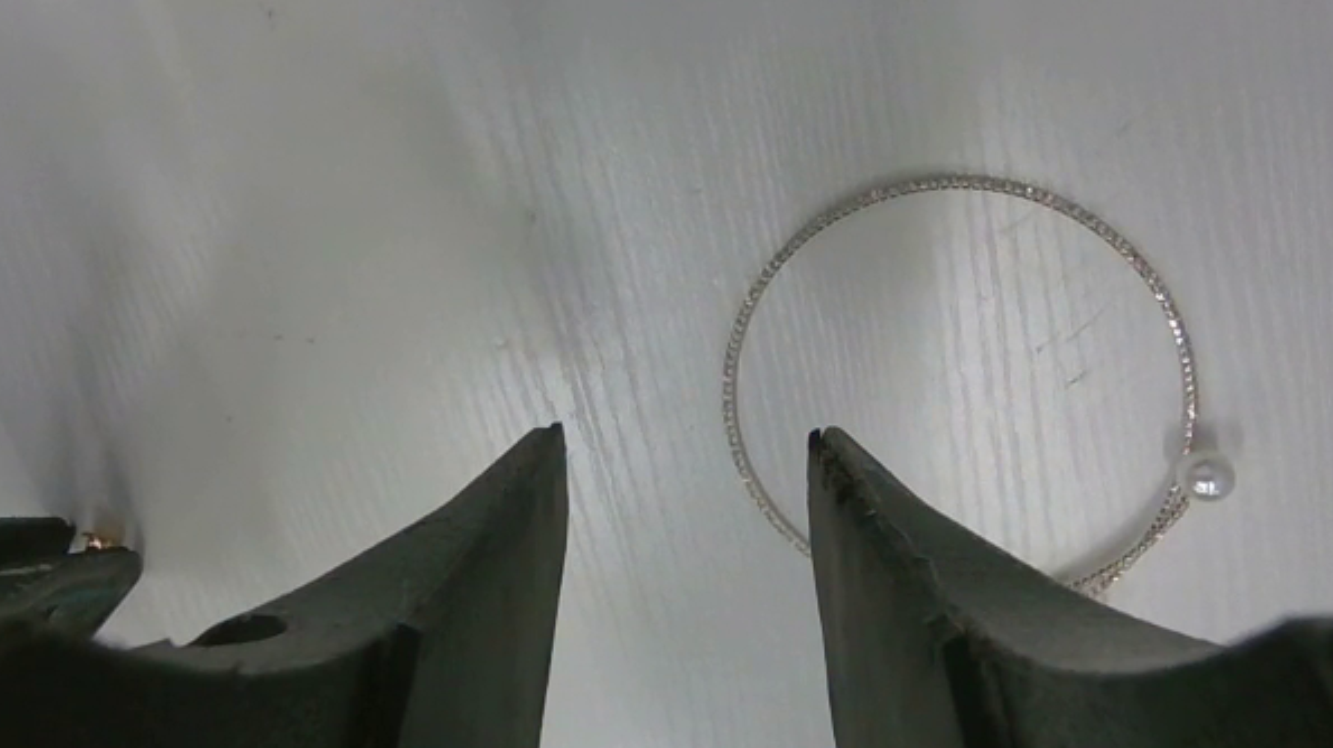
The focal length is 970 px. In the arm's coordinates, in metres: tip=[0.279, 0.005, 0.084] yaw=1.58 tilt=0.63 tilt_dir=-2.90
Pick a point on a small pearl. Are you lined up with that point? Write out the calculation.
Small pearl: at (1208, 480)
Going straight down, the gripper lands at: (744, 318)
Error right in the picture ~ 0.105 m
Error up in the picture ~ -0.033 m
Picture right, in the arm's axes = (cos(yaw), sin(yaw)) = (cos(1.58), sin(1.58)) = (-0.009, 1.000)
Picture up, in the arm's axes = (-sin(yaw), cos(yaw)) = (-1.000, -0.009)
Move = error right * picture right + error up * picture up = 0.105 * (-0.009, 1.000) + (-0.033) * (-1.000, -0.009) = (0.032, 0.105) m
Target = tip + move = (0.279, 0.005) + (0.032, 0.105) = (0.311, 0.110) m
Length of the move = sqrt(0.032**2 + 0.105**2) = 0.110 m
Lined up (within 0.02 m)? 0.110 >= 0.02, so no
